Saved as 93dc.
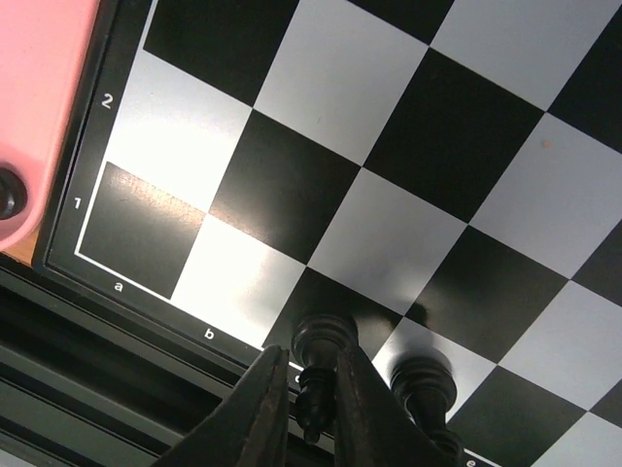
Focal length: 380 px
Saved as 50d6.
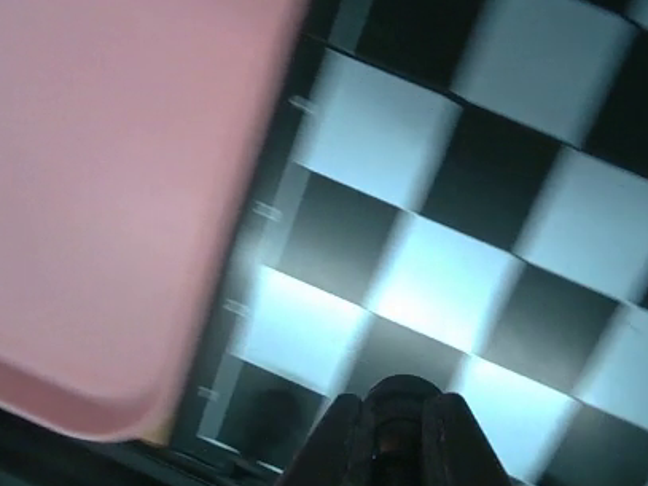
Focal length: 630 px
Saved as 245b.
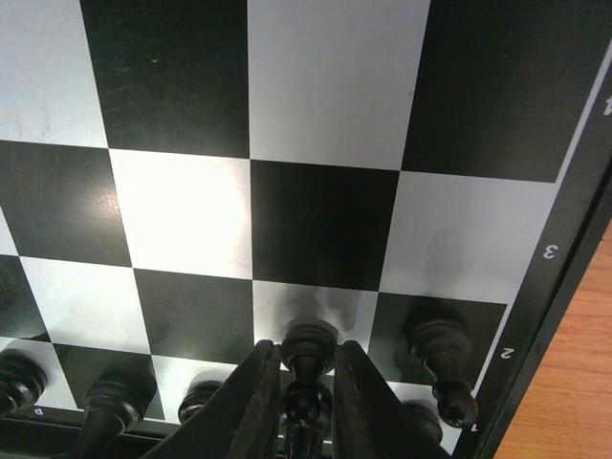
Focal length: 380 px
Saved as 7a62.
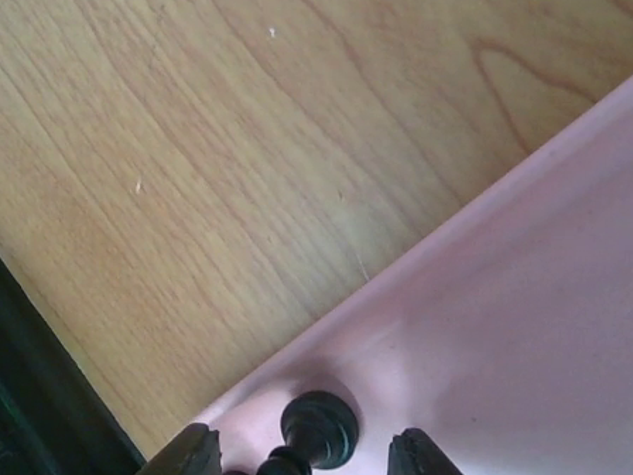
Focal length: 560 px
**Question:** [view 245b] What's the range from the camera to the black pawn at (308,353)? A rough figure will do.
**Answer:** 94 mm

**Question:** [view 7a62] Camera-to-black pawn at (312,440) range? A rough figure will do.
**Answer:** 101 mm

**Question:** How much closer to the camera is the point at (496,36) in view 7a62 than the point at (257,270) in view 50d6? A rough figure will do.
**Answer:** 99 mm

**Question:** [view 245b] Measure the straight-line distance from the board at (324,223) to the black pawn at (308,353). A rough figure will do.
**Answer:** 34 mm

